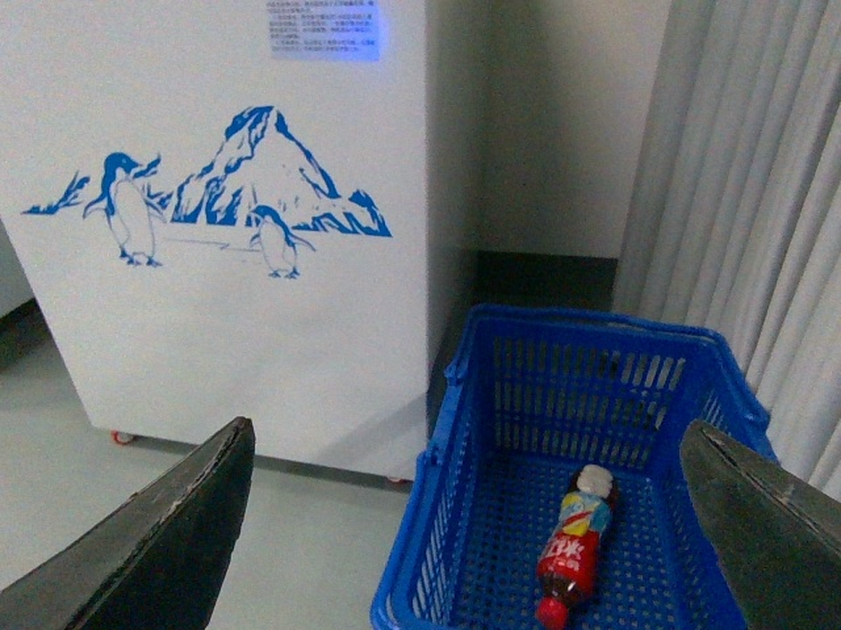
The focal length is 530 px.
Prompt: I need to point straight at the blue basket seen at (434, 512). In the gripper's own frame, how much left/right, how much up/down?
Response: right by 0.2 centimetres, down by 28.9 centimetres

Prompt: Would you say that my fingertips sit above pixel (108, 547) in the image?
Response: yes

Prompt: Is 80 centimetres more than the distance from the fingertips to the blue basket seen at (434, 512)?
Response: yes

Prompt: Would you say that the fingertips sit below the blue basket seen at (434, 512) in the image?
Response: no

